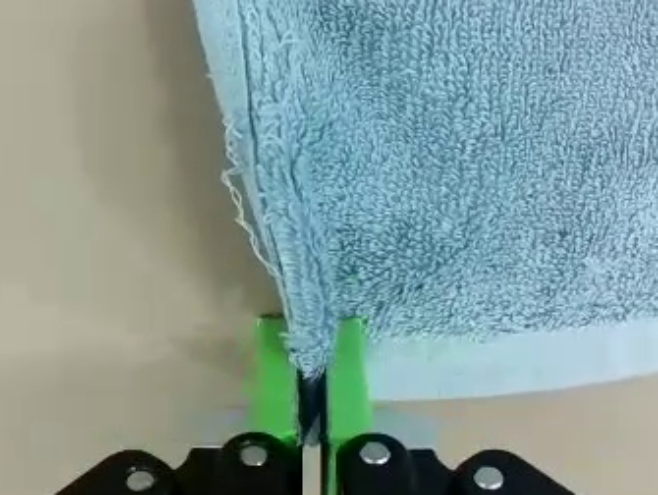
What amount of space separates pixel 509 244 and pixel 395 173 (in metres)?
0.033

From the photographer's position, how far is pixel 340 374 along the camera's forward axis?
0.432ft

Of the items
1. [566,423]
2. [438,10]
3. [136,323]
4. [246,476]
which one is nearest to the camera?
[246,476]

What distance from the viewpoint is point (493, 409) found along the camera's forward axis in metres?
0.179

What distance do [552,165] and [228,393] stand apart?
90 millimetres

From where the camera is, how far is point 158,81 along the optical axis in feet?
0.424

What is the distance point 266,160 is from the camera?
0.133 m

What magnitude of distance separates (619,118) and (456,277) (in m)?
0.051

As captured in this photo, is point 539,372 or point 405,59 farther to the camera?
point 539,372

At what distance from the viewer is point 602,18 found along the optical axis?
136 mm

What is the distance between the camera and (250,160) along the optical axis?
0.132 metres

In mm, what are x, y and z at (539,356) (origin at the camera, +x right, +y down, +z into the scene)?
(51, 27, 169)

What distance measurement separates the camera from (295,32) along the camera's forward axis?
0.128 metres

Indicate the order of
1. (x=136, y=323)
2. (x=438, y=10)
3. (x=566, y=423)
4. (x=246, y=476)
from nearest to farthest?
(x=246, y=476) < (x=438, y=10) < (x=136, y=323) < (x=566, y=423)

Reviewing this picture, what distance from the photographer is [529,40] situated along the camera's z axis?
0.446 feet

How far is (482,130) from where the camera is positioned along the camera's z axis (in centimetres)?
14.3

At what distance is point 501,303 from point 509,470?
61 mm

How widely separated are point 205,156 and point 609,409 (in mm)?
133

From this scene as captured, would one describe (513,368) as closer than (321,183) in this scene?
No

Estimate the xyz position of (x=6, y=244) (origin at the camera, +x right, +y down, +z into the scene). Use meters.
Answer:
(-0.068, 0.000, 0.140)

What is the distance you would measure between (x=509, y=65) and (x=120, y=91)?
77mm

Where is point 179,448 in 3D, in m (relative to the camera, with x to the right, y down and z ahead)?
(-0.037, 0.051, 0.172)

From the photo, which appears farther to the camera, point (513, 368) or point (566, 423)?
point (566, 423)
